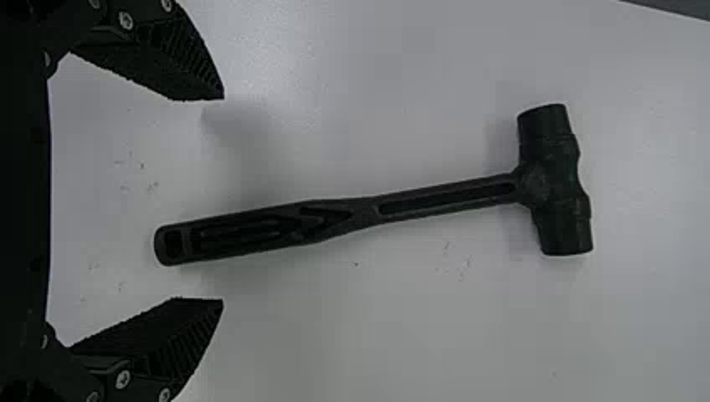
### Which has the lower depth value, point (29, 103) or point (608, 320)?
point (29, 103)

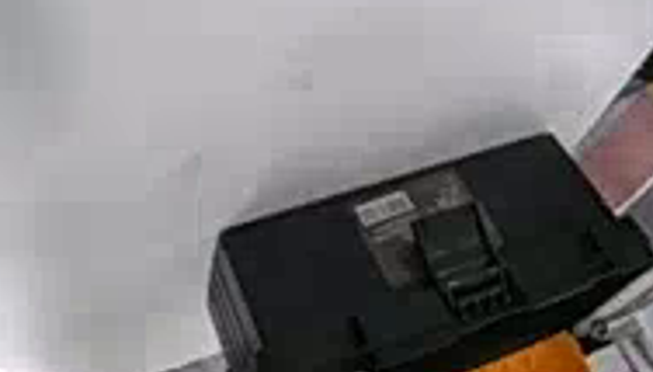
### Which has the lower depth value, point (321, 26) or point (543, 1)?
point (321, 26)

